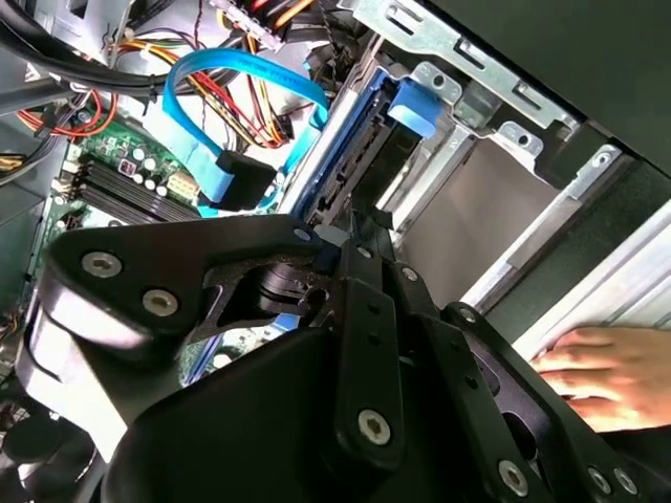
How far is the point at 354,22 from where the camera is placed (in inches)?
8.73

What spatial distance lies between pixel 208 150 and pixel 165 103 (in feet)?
0.08

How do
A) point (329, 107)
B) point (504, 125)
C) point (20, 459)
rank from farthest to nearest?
point (20, 459) → point (329, 107) → point (504, 125)

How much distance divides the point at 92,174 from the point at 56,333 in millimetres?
274

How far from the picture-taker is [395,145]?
0.491 ft

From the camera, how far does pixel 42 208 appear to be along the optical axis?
0.33 metres

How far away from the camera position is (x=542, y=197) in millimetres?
171

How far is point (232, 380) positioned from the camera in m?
0.07

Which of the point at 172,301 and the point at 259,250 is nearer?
the point at 172,301

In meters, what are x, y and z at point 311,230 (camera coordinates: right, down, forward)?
(-0.006, -0.005, 0.118)

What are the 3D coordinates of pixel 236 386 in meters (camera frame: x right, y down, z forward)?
(-0.016, 0.022, 0.068)

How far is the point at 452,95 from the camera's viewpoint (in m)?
0.14

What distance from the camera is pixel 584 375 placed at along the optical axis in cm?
35.1

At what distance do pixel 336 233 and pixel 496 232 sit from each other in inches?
4.20

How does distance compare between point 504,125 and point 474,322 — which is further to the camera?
point 504,125

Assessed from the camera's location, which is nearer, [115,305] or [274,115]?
[115,305]

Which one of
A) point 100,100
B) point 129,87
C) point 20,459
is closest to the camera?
point 129,87

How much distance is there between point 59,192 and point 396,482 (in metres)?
0.32

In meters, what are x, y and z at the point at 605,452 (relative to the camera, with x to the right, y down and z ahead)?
(0.058, 0.043, 0.088)

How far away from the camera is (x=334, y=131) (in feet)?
0.51

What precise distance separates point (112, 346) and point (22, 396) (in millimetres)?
350

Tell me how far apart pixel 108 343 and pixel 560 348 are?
40.0 cm

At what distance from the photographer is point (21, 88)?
0.727 ft
